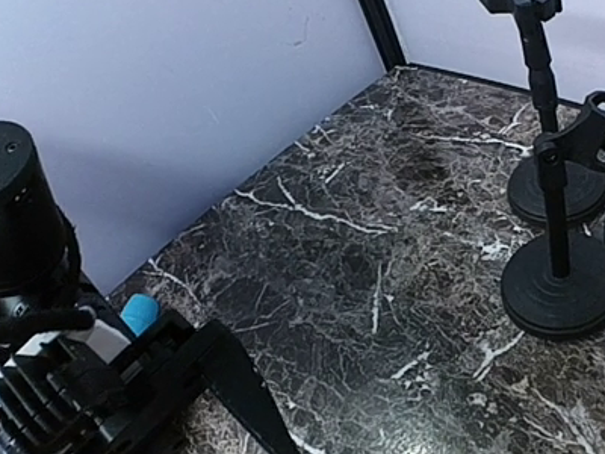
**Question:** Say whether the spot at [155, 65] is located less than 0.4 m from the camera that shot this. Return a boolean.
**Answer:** false

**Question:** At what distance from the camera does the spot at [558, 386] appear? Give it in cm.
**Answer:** It's 35 cm away.

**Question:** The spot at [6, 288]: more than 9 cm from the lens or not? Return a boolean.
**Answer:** true

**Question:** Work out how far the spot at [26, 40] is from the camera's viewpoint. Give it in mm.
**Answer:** Somewhere near 574 mm.

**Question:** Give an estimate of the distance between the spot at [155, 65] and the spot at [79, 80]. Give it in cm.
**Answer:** My estimate is 11 cm.

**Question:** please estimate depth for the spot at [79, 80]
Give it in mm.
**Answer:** It's about 633 mm away.

